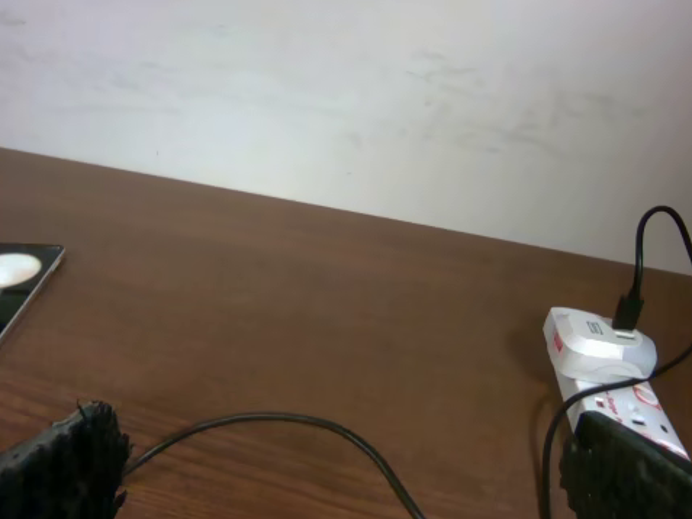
Q: Work out how far the socket @ [617, 397] is from the camera's viewpoint.
A: 33.3 centimetres
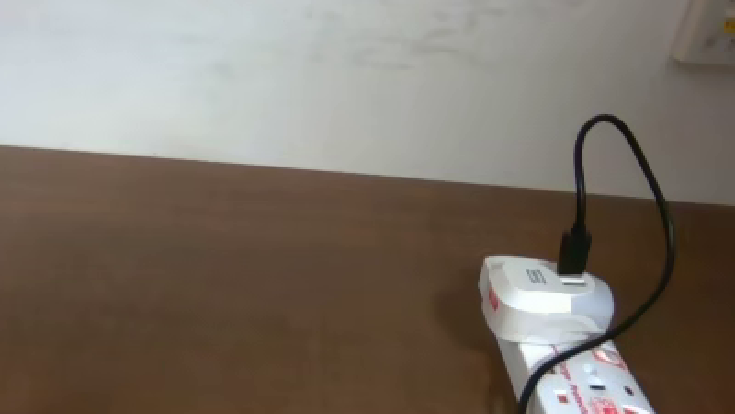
Q: Work out how far the point at [45, 162] is from the camera's viewpoint.
A: 56.8 centimetres
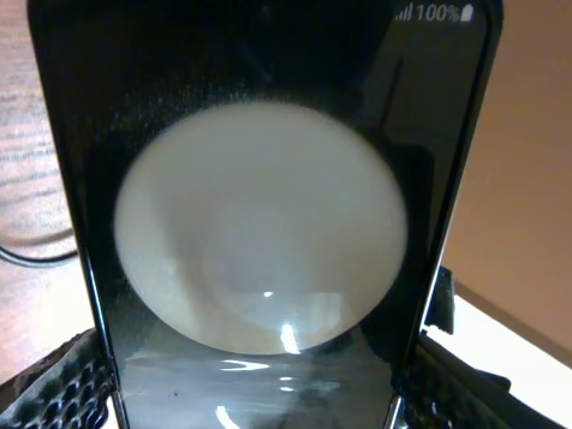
Q: Work out how far the phone @ [263, 238] is from the camera's viewpoint.
A: 7.3 centimetres
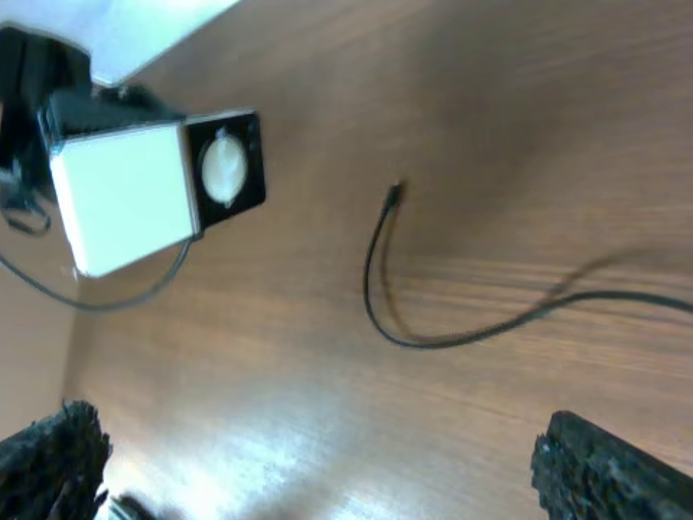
Q: Work out how far the point at [342, 396] is from the camera's viewpoint.
A: 43.0 centimetres
